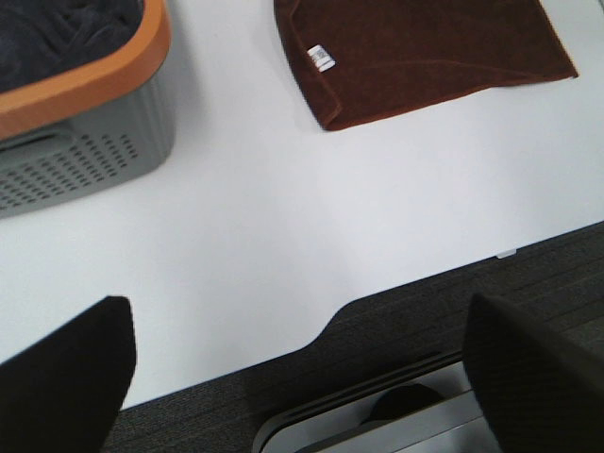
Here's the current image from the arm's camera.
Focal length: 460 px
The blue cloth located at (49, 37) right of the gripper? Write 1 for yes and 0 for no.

0

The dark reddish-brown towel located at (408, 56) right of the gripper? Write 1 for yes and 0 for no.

1

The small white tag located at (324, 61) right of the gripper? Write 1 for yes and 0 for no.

1

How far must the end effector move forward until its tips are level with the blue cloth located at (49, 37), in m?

Approximately 0.260 m

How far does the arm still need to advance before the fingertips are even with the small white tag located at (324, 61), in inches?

Approximately 15.5 in

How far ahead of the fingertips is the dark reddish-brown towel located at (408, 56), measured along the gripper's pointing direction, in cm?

Approximately 41.2 cm

